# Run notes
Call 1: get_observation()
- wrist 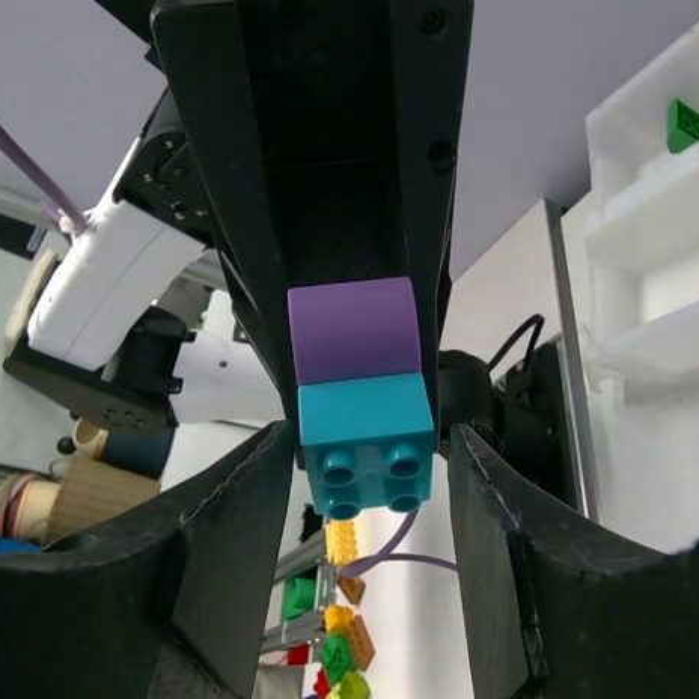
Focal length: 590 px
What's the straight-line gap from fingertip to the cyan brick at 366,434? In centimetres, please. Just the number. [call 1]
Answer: 1.2
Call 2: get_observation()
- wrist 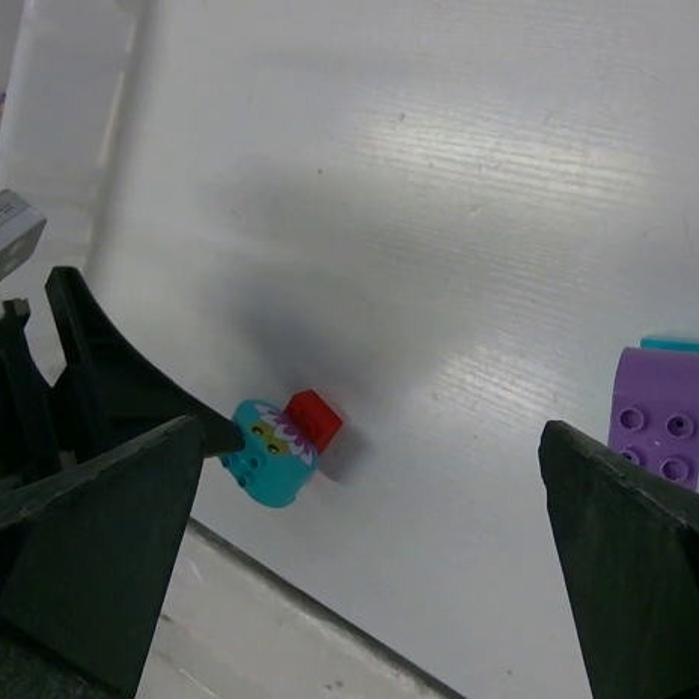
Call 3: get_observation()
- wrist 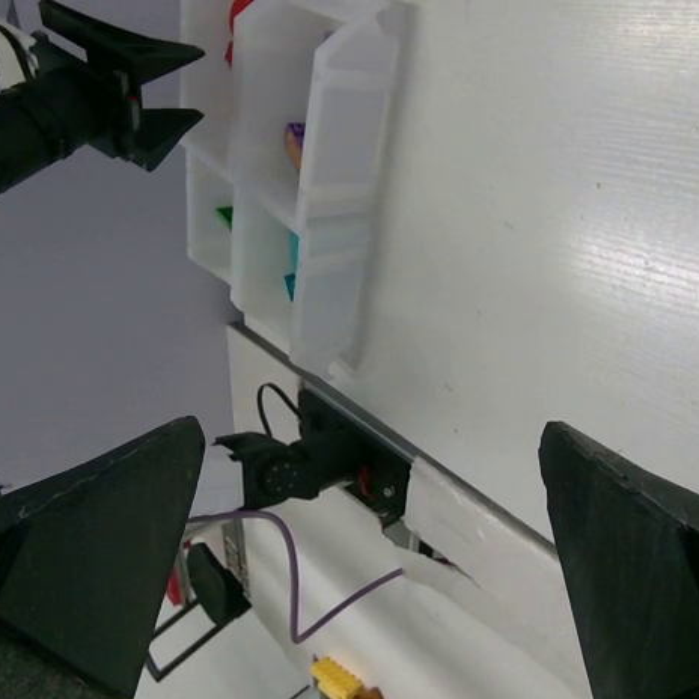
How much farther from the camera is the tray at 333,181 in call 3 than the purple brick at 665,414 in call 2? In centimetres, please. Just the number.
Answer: 28.0
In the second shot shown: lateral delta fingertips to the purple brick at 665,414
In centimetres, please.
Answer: 10.3 right
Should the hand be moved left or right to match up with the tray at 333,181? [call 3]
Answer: left
